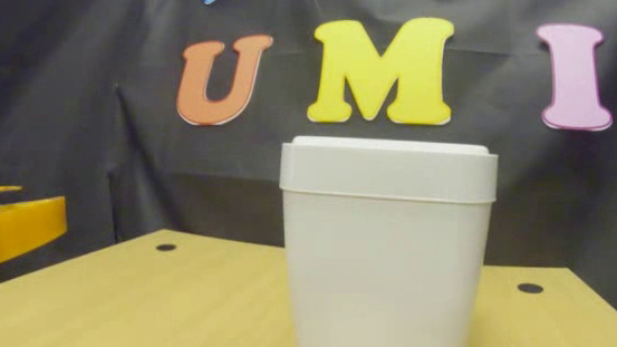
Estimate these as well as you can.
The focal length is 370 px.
Input: Guess how far the spot at pixel [478, 238] is from the lens.
Output: 0.279 meters
Input: please estimate depth for the spot at pixel [194, 105]
Output: 0.998 meters
Input: camera to the spot at pixel [431, 244] distance pls
Output: 0.285 meters
Input: which one is more distant the spot at pixel [451, 264] or the spot at pixel [455, 113]
Output: The spot at pixel [455, 113]
Input: Between the spot at pixel [431, 244] and the spot at pixel [478, 238], what's the distance?
Output: 0.043 meters
Input: How far does the spot at pixel [609, 283] lie from the point of view of this shot?
Output: 0.561 meters
Input: If you stretched a string from the spot at pixel [458, 113] straight to the spot at pixel [609, 283], how long would it be?
Output: 0.592 meters
Input: Camera distance of the spot at pixel [458, 113]?
Output: 0.734 meters
